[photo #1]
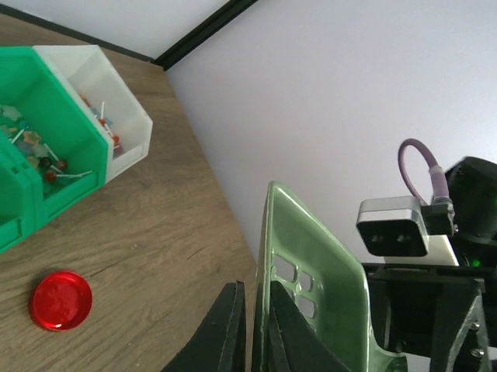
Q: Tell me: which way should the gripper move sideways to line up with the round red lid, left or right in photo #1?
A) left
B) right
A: A
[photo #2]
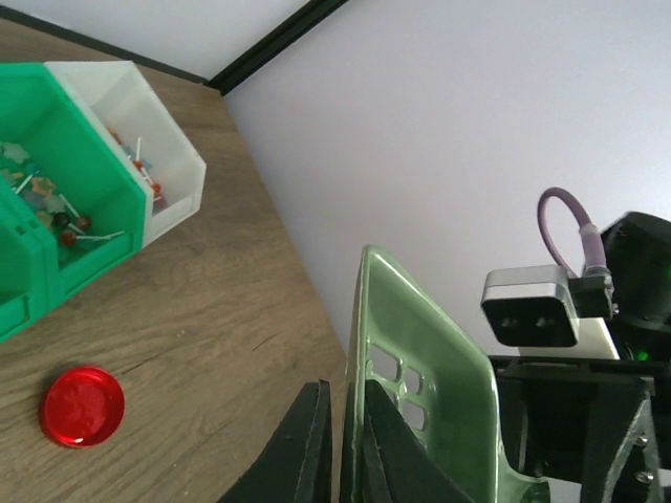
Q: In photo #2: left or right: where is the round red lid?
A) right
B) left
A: B
